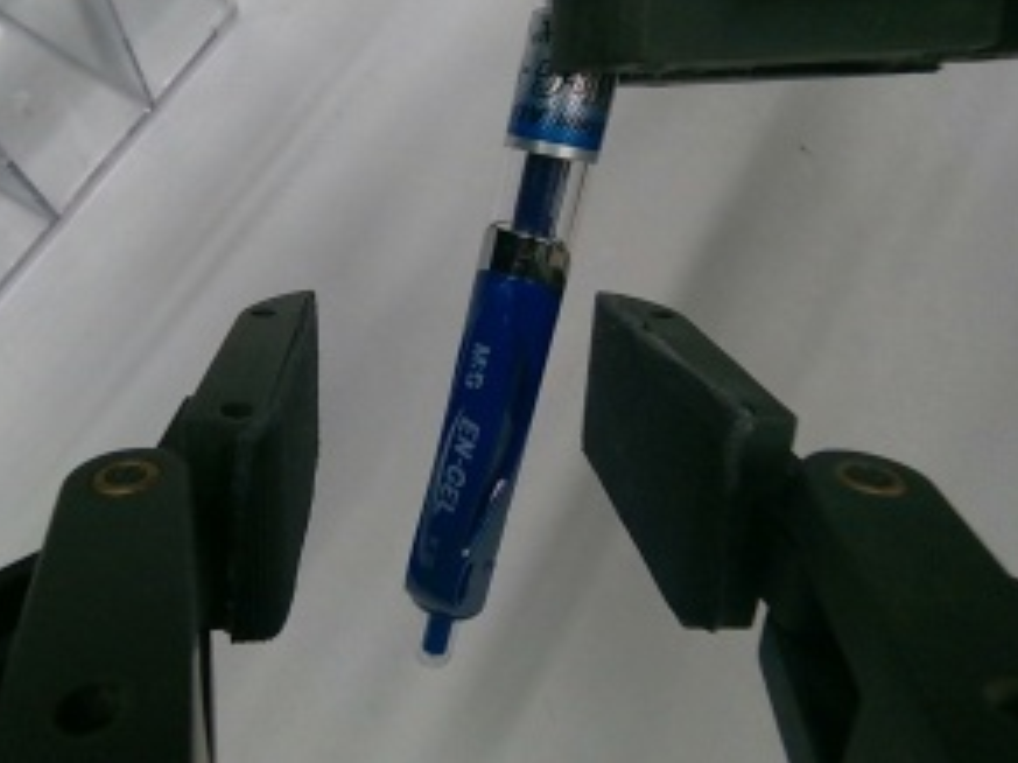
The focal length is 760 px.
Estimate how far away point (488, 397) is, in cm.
9.8
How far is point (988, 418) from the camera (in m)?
0.21
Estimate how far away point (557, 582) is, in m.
0.19
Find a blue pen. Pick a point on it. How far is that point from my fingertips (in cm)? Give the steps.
Where the fingertips would meet: at (473, 360), depth ≈ 11.2 cm
Blue pen: at (561, 103), depth ≈ 8.6 cm
Forward = object depth - fingertip depth = 8.6 - 11.2 = -2.6 cm
Right of the fingertips ≈ 0.8 cm
Down from the fingertips ≈ -3.0 cm
Straight-line distance = √(forward² + right² + down²) = √((-2.6)² + 0.8² + (-3.0)²) = 4.0 cm
